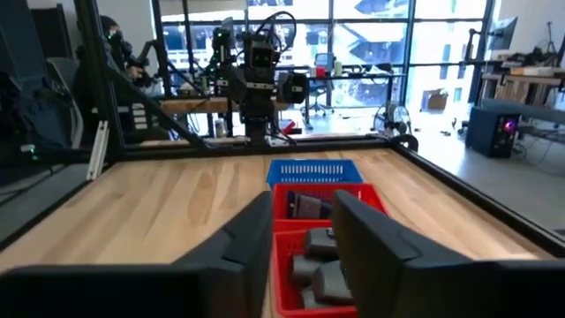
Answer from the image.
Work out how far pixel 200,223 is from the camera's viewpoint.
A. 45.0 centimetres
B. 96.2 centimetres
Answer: A. 45.0 centimetres
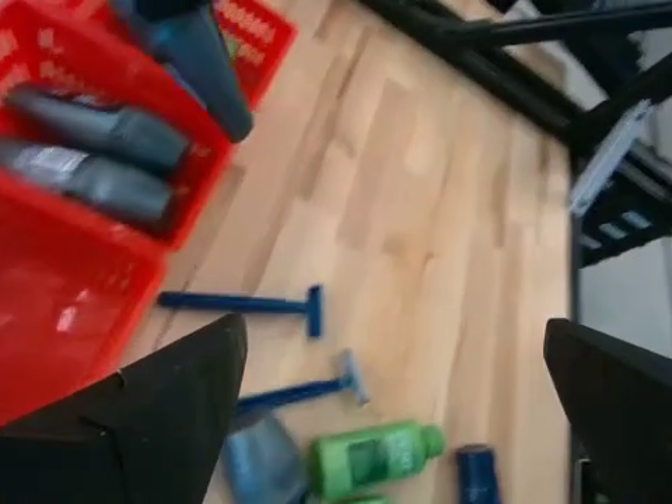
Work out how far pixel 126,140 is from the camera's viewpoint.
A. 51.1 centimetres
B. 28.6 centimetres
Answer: B. 28.6 centimetres
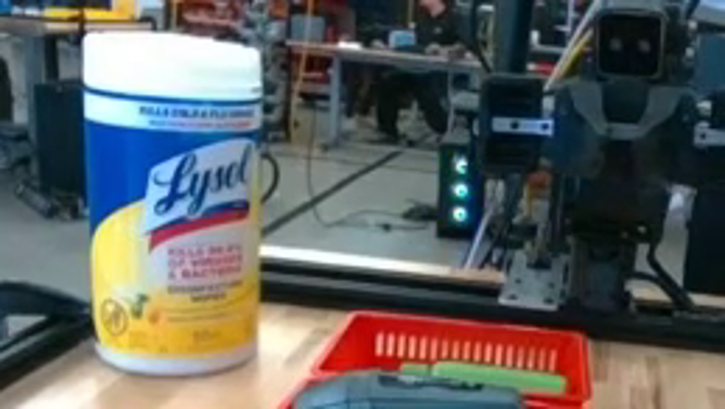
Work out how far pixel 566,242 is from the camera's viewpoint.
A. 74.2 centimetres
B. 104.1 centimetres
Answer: A. 74.2 centimetres
